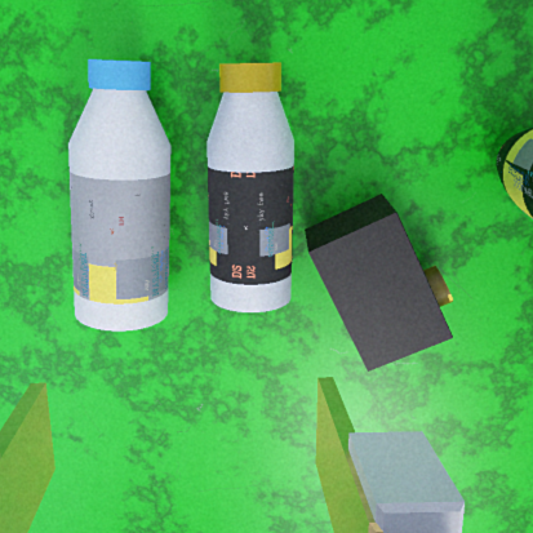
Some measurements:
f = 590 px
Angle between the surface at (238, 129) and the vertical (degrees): 64 degrees
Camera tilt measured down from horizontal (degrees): 71 degrees
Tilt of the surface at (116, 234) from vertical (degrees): 80 degrees
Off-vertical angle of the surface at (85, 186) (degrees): 63 degrees
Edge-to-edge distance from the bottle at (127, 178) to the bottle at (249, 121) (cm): 1.9cm
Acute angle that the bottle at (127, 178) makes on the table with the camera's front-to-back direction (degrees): 1 degree
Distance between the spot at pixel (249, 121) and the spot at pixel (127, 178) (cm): 6.4cm
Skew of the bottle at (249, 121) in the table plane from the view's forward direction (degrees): 3 degrees
